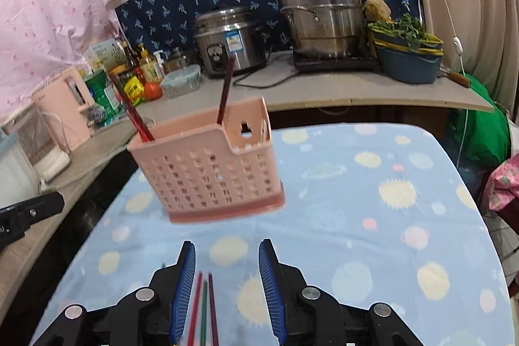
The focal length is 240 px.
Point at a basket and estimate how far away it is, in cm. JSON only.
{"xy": [206, 170], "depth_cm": 30.6}
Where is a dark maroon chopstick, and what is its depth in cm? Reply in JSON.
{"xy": [221, 112], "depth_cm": 27.1}
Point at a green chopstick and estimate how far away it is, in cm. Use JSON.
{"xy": [204, 298], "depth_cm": 26.6}
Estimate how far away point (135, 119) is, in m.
0.328
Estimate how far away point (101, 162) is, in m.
0.497
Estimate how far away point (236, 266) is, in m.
0.290
